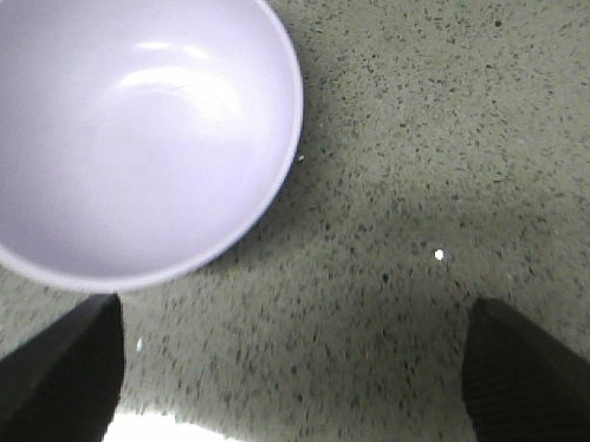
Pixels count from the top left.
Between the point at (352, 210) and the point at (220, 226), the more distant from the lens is the point at (352, 210).
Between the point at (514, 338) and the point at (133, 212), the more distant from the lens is the point at (133, 212).
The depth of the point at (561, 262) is 26.0 centimeters.
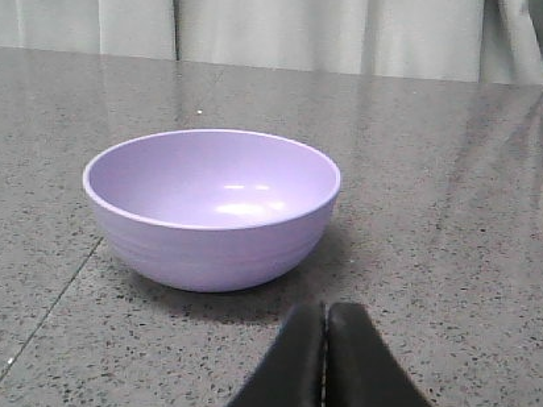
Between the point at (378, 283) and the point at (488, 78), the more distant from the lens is the point at (488, 78).
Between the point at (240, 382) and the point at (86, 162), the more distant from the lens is the point at (86, 162).
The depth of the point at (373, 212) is 44.1 centimeters.
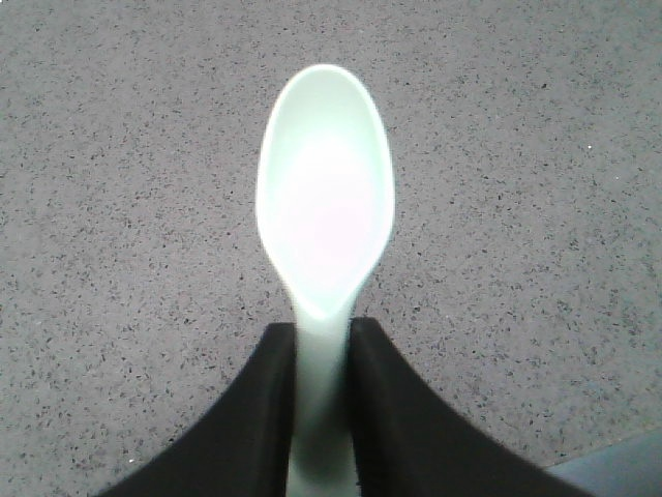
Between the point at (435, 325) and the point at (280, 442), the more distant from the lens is the point at (435, 325).
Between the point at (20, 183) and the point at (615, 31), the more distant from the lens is the point at (615, 31).
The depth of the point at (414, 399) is 8.4 centimeters.
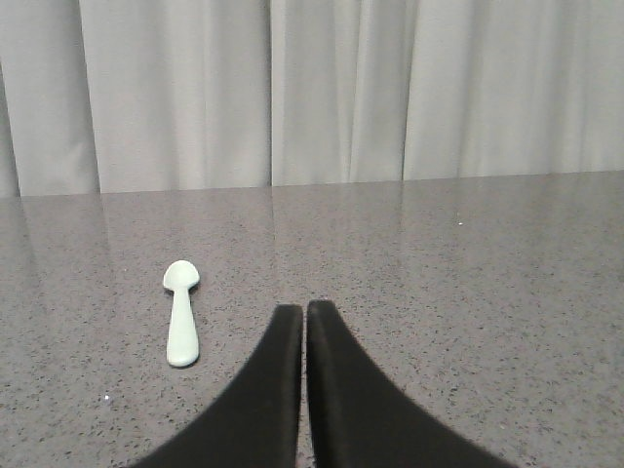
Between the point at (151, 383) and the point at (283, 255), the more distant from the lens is the point at (283, 255).
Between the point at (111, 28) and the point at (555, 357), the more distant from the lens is the point at (111, 28).
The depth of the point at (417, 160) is 82.4 centimeters.
